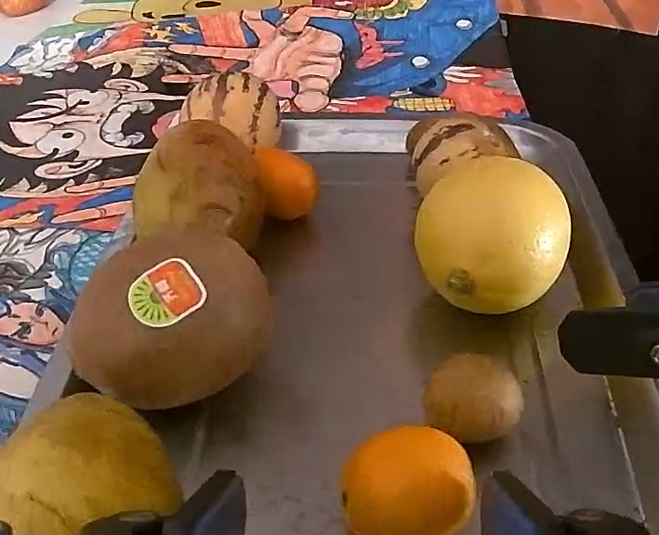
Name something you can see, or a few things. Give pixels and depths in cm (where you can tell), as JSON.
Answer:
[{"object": "metal tray", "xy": [551, 344]}, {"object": "orange", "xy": [405, 488], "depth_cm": 15.5}, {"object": "pale striped fruit", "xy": [231, 109]}, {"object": "longer brown fruit", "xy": [199, 185], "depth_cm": 23.8}, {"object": "striped brownish fruit", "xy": [454, 144]}]

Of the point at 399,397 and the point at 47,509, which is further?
the point at 399,397

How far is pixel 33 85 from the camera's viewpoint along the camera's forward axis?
0.43 meters

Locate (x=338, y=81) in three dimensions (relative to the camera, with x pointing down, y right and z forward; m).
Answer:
(-0.116, 0.005, 0.419)

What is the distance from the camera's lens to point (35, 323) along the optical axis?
0.756ft

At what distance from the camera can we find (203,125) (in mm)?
254

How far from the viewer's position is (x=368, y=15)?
1.497 feet

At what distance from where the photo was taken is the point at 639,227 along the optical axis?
1.09 m

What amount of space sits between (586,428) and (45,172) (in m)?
0.28

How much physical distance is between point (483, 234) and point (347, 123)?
14.9cm

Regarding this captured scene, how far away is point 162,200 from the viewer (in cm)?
23.7

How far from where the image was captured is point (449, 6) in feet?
1.49

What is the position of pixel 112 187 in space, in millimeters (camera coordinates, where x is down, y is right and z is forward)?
(-40, -105, 322)

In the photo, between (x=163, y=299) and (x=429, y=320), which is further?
(x=429, y=320)

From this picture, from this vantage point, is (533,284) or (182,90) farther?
(182,90)

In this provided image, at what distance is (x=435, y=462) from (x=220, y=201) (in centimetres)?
12.4

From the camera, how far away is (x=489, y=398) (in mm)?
186

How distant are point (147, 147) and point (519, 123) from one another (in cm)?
19.5
